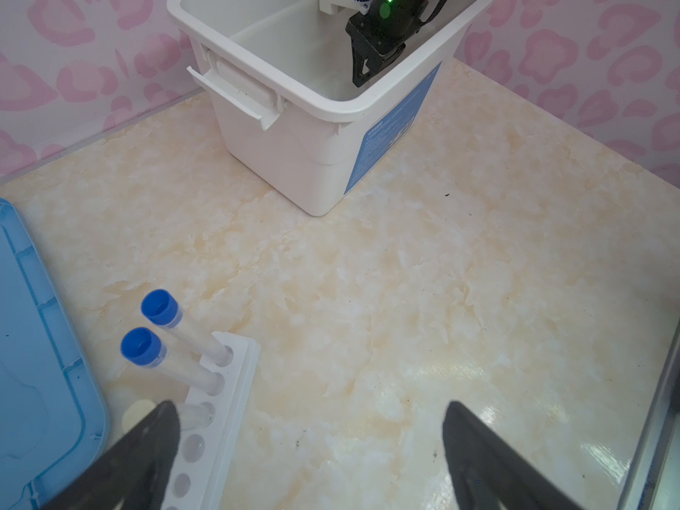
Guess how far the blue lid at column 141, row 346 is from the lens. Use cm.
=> 14.0
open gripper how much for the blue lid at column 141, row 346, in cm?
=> 1.8
